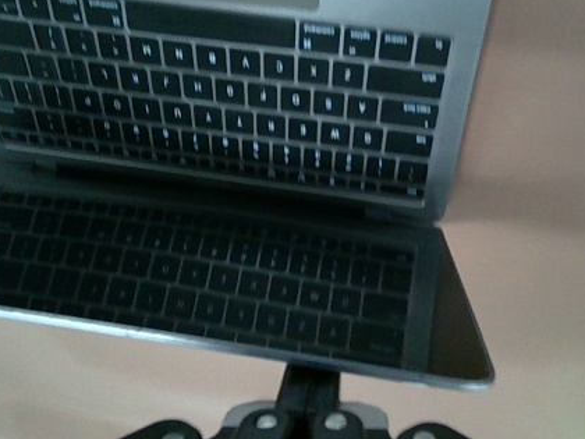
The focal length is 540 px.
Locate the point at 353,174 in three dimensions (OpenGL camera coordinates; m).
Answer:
(0.037, 0.027, -0.322)

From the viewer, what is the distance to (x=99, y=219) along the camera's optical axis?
1.003 feet

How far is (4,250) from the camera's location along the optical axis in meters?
0.272

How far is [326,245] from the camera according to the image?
29.9 centimetres

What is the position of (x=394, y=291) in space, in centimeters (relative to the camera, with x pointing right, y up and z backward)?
(5.0, -3.5, -26.0)

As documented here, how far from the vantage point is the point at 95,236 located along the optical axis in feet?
0.949

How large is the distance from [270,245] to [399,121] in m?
0.098

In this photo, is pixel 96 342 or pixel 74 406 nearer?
pixel 96 342

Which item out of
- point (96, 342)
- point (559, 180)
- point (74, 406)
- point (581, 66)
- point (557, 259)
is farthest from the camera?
point (74, 406)

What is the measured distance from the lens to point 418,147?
0.987ft

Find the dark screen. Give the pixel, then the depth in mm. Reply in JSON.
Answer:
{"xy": [204, 266], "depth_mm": 272}

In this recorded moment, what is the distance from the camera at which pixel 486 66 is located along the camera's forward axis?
273 millimetres

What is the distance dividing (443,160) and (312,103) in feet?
0.269

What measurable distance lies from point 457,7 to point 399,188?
11.1 cm

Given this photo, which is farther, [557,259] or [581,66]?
[557,259]

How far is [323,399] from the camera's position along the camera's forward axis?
0.133 m

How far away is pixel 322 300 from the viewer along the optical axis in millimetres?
253

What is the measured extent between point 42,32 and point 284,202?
16.9 centimetres
